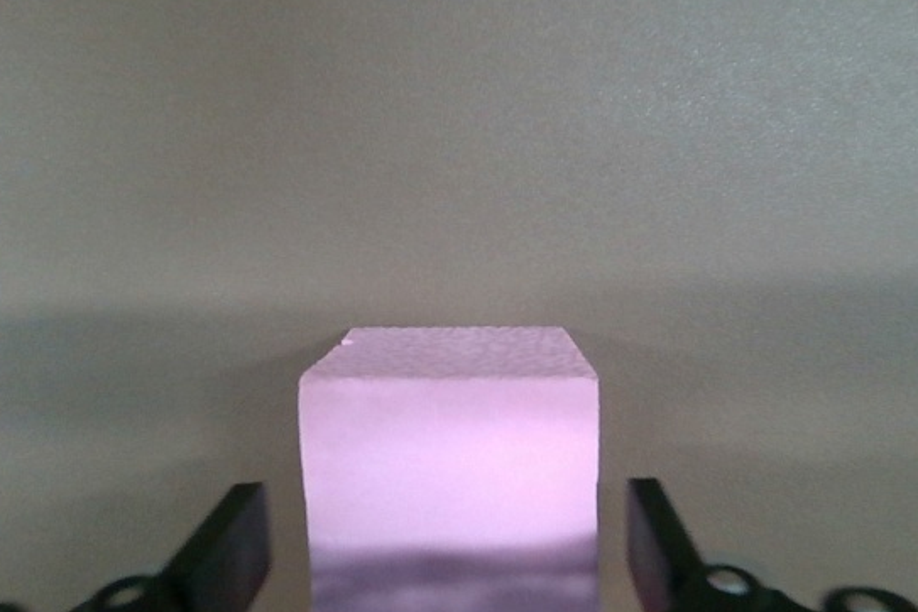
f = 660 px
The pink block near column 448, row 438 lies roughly 5.1 cm from the fingertips.
